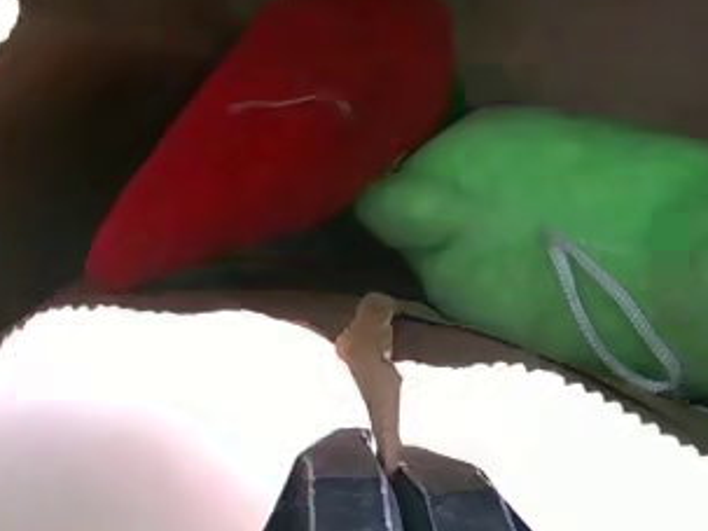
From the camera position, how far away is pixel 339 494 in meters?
0.074

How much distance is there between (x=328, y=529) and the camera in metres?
0.069

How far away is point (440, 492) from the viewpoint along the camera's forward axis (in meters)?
0.075

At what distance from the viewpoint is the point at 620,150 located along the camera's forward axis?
5.18 inches

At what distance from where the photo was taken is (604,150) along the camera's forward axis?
132mm

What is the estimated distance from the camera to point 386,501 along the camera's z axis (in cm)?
7.3
